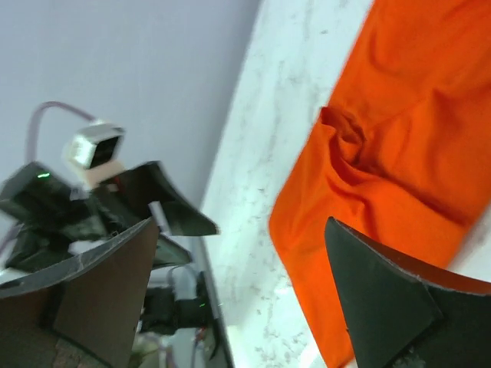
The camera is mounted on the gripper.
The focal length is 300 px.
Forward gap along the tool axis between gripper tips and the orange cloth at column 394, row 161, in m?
0.087 metres
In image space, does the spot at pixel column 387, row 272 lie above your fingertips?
no
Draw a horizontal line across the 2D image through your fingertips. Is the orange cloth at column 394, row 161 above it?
yes
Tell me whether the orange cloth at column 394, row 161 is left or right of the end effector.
right
